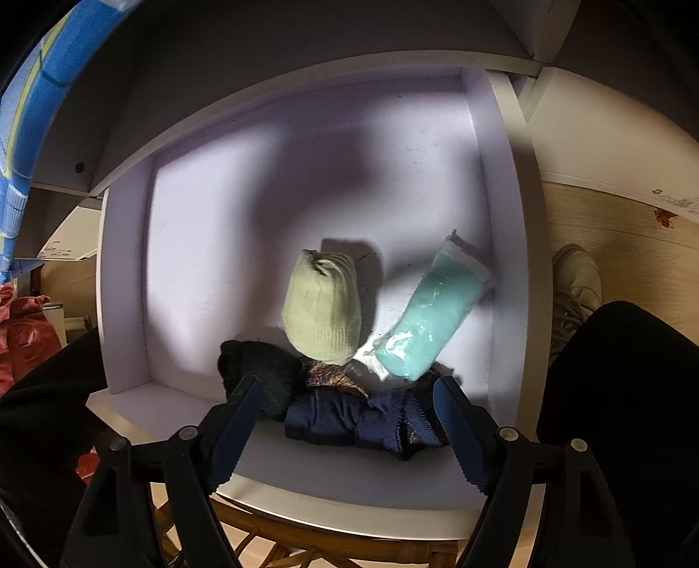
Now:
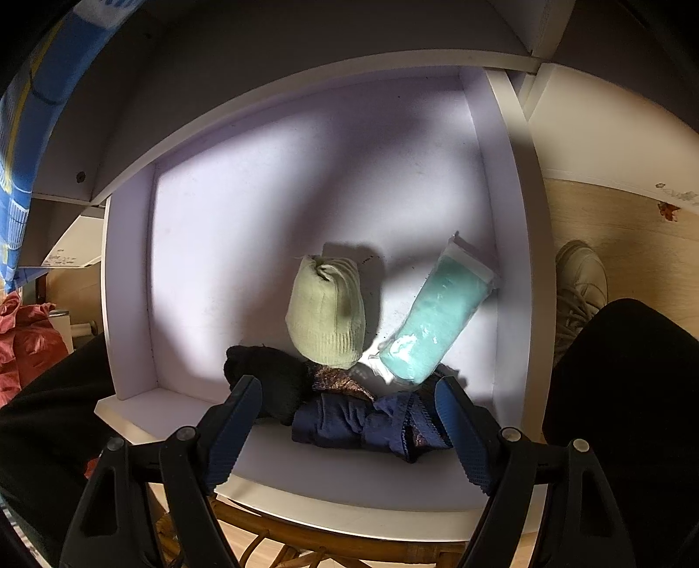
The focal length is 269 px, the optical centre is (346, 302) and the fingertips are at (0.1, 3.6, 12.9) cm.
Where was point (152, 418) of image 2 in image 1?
[143, 412]
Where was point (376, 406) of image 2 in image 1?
[370, 403]
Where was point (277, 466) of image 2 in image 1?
[268, 462]
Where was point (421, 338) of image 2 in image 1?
[417, 335]
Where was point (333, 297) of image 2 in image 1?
[329, 292]
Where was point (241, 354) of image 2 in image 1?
[235, 348]
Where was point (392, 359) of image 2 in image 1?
[387, 356]
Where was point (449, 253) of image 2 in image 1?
[446, 251]
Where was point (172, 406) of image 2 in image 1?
[163, 401]
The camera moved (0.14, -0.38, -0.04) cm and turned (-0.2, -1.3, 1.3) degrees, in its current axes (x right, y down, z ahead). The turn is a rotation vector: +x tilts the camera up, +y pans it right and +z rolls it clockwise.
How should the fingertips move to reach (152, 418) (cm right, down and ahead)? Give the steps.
Match in image 1: (143, 412)
Lens distortion: too large to triangulate
Estimated depth ≈ 22.1 cm
Right of the camera ≈ -21.8 cm
Down from the camera ≈ 13.0 cm
From the fingertips = (right, down, depth) - fingertips = (-21.8, 13.0, 22.1) - (0.1, 3.6, 12.9) = (-21.9, 9.4, 9.2) cm
If I closed now, would that point be between the fingertips? no
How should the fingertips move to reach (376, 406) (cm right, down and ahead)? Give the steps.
Match in image 1: (370, 403)
Lens distortion: small
With the camera's turn undone = (370, 403) rotated by (0.2, 1.3, -1.3) degrees = (378, 402)
Disparity in y = 402 - 406 = -4 px, too small to triangulate
Estimated depth ≈ 19.2 cm
Right of the camera ≈ 2.3 cm
Down from the camera ≈ 7.9 cm
From the fingertips = (right, down, depth) - fingertips = (2.3, 7.9, 19.2) - (0.1, 3.6, 12.9) = (2.2, 4.3, 6.3) cm
If I closed now, would that point be between the fingertips? no
